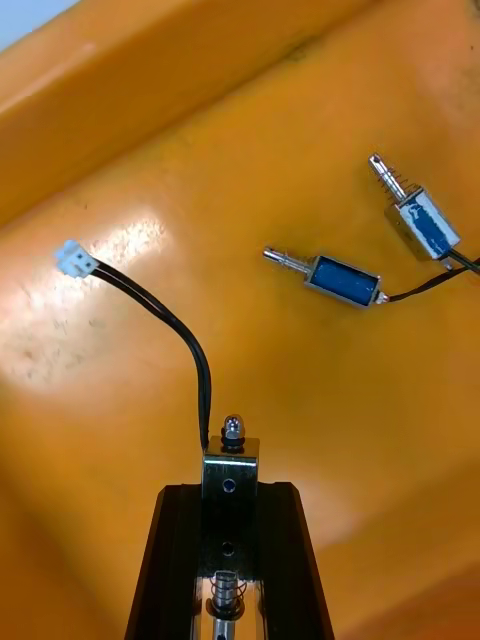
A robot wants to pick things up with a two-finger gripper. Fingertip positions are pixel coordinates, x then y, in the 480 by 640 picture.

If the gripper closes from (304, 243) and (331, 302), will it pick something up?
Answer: No

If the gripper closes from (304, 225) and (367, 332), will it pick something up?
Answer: Yes

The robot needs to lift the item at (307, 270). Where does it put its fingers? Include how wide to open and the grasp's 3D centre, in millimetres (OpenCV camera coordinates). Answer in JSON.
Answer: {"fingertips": [[307, 312], [339, 235]], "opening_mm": 38, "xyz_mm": [43, -16, 180]}

